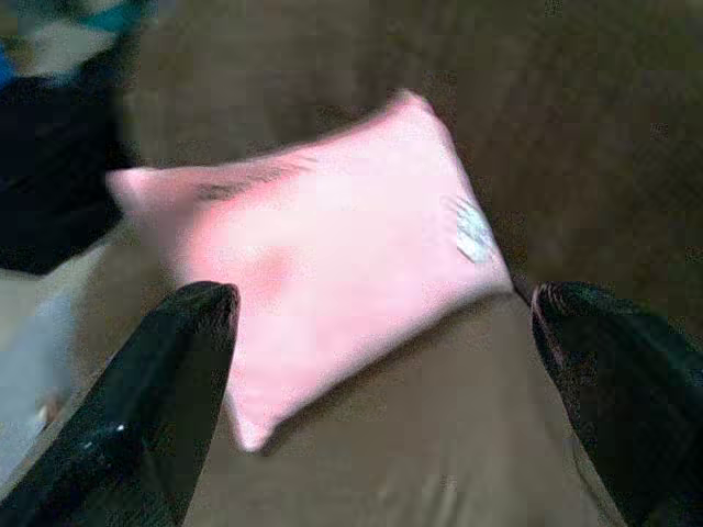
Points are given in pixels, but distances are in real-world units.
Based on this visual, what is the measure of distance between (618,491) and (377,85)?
1.941 ft

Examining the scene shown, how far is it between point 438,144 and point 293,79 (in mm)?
216

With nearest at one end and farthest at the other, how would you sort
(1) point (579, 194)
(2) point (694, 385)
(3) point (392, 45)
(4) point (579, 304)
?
1. (2) point (694, 385)
2. (4) point (579, 304)
3. (1) point (579, 194)
4. (3) point (392, 45)

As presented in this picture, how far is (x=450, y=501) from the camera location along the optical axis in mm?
430

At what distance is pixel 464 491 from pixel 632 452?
0.420 metres

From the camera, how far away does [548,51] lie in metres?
0.499

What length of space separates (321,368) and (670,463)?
1.360 feet

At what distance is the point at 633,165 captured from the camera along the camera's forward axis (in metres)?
0.458

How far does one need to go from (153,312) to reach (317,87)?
1.930 feet

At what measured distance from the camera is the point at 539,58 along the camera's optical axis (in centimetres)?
50.5

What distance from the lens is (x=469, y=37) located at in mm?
537

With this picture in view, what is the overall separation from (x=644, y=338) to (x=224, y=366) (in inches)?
3.09

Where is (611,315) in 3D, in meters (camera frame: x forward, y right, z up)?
(0.078, 0.046, -0.010)

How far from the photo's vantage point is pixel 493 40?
0.525 m

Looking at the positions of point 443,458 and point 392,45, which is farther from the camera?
point 392,45

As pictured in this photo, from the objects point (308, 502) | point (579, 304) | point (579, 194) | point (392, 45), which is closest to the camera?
point (579, 304)

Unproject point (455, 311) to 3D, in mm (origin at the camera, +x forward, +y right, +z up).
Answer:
(554, 133, -65)

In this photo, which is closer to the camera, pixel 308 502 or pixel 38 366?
pixel 308 502

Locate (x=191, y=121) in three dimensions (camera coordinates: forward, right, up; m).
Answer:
(0.594, -0.209, 0.184)

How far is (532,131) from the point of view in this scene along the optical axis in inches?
20.61

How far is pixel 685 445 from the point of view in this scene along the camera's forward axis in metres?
0.061

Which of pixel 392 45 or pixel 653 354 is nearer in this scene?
pixel 653 354

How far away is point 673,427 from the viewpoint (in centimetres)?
6.2
